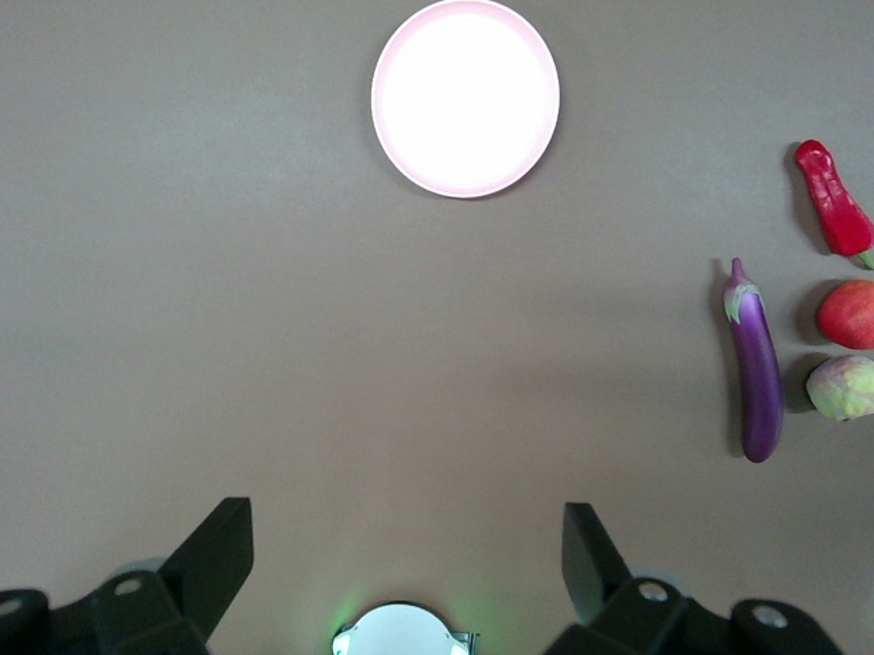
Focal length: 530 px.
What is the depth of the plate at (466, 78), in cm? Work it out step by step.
Physical span: about 19.6 cm
Edges: (372, 98), (559, 98)
Span in pixels = 559 - 372 = 187 px
Distance = focal length * physical span / span in pixels = 530 * 19.6 / 187 = 55.6 cm
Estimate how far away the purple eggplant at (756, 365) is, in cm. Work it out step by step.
Physical span: about 22.0 cm
Edges: (744, 271), (768, 456)
Span in pixels = sqrt((768 - 744)^2 + (456 - 271)^2) = 187 px
Distance = focal length * physical span / span in pixels = 530 * 22.0 / 187 = 62.4 cm
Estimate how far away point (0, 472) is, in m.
0.689
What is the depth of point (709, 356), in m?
0.630
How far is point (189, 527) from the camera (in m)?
0.698
